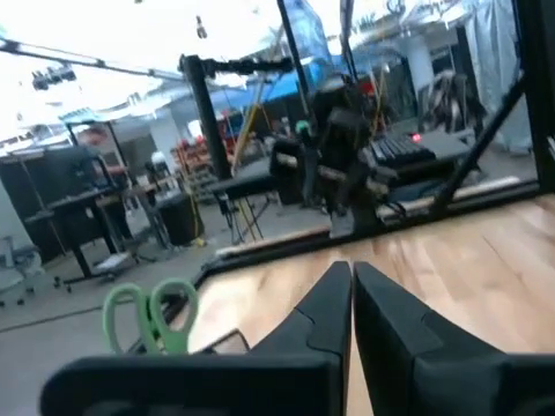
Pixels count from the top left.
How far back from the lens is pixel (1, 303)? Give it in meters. 3.81
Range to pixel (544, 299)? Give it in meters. 0.34
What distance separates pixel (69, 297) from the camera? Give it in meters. 3.34
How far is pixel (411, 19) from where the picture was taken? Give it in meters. 3.51
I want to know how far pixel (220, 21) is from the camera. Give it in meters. 3.79
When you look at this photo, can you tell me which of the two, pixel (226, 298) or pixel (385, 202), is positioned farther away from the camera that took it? pixel (385, 202)
